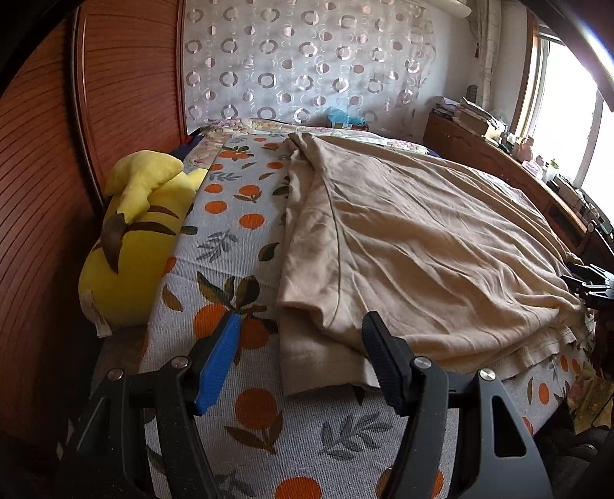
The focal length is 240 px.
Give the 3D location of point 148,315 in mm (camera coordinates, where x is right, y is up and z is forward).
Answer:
(-205, -75, 265)

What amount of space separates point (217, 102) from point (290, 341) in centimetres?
208.0

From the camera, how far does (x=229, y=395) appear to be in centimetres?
9.7

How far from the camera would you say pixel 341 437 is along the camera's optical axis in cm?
8.7

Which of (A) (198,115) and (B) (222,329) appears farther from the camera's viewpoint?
(A) (198,115)

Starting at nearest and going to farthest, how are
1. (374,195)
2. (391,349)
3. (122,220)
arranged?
(391,349), (374,195), (122,220)

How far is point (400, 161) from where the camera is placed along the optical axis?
30.2cm

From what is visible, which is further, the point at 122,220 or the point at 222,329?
the point at 122,220

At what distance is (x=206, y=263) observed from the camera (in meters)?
0.150

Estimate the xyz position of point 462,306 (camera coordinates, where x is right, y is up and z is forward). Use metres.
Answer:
(0.107, -0.031, 0.129)

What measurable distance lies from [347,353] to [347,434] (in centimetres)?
4.1

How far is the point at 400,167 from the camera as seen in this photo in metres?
0.285

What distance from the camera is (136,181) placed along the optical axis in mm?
304

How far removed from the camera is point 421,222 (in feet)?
0.621

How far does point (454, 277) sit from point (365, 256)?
6.8 cm

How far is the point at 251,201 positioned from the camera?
0.207 metres

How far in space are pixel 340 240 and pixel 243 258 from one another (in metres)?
0.067

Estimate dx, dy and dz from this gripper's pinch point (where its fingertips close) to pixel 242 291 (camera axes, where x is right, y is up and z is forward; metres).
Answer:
(-0.035, 0.016, 0.008)

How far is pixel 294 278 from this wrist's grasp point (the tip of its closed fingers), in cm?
2.4

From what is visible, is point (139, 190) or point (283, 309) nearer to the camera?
point (283, 309)

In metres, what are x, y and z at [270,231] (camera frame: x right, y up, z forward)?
(-0.023, 0.022, 0.180)

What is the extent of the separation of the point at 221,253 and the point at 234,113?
1.988m

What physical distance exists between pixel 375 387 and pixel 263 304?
7.6 centimetres

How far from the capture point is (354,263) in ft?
0.485

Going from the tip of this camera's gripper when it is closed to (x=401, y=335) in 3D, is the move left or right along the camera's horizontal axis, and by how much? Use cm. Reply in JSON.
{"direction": "right", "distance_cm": 5.4}

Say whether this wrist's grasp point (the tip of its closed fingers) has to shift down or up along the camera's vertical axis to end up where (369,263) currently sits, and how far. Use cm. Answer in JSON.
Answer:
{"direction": "up", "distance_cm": 3.2}

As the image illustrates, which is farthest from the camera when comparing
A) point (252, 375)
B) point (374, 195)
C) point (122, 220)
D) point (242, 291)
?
point (122, 220)
